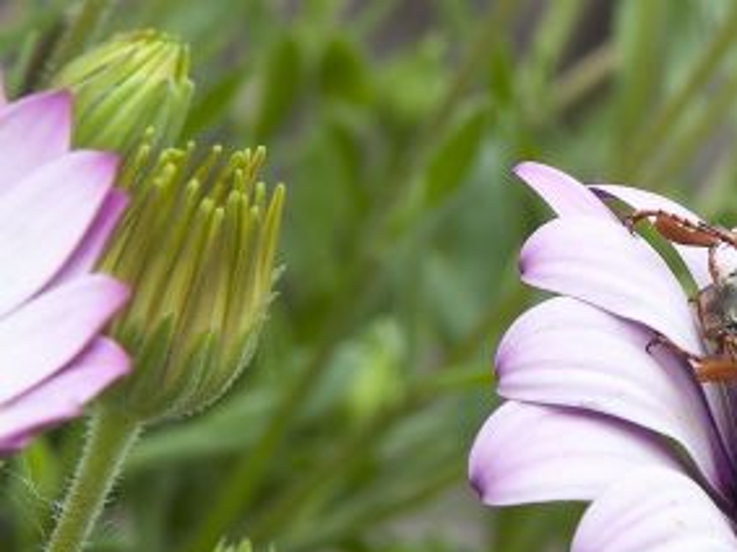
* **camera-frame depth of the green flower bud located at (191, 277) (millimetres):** 227
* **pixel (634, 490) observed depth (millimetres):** 225
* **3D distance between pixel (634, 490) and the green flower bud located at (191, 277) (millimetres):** 30
